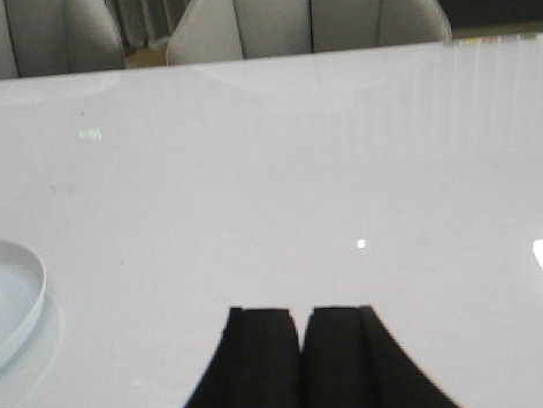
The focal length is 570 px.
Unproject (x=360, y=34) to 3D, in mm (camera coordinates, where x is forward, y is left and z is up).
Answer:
(997, -158, 301)

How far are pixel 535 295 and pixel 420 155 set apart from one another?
8.22 inches

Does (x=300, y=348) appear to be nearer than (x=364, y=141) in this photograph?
Yes

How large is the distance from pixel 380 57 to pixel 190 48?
0.337 m

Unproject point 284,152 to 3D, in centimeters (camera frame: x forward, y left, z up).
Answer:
(57.1, -1.3, 5.2)

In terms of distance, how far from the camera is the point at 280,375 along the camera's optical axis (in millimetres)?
94

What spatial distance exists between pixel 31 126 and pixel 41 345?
0.418 meters

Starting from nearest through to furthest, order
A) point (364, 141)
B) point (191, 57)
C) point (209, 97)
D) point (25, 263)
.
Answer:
point (25, 263), point (364, 141), point (209, 97), point (191, 57)

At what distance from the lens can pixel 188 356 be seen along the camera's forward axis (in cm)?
34.4

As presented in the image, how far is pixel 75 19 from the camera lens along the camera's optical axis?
110.6 cm

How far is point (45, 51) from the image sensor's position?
1167mm

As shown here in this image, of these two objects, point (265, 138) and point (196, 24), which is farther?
point (196, 24)

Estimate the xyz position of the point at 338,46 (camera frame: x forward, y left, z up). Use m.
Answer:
(1.017, -0.122, 0.284)

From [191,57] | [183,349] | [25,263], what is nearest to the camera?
[183,349]

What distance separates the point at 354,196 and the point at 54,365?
0.262 meters

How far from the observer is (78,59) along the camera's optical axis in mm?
1129

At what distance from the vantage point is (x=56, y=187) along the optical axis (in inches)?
21.92

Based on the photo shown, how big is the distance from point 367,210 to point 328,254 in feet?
0.216

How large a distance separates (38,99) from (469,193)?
1.993ft

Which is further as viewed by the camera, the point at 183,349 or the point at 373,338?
the point at 183,349

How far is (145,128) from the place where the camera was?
2.184ft

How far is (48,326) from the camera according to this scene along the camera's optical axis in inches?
15.08

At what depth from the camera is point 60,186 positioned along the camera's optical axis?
0.559 meters
